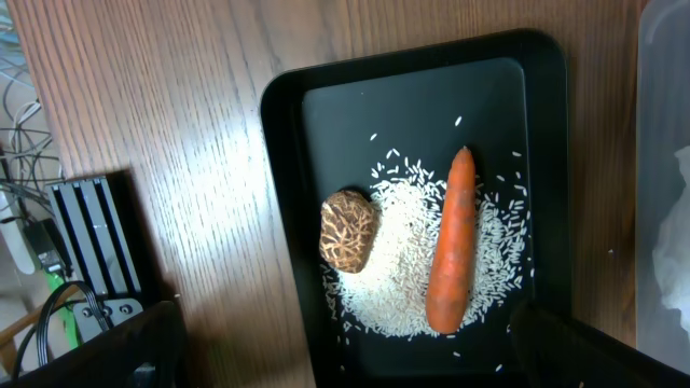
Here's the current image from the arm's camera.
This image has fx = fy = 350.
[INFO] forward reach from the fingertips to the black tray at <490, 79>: 17.7 cm
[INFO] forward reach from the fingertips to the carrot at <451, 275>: 12.8 cm
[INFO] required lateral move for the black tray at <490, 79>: right
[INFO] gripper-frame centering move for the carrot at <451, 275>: right 7.4 cm and down 8.8 cm
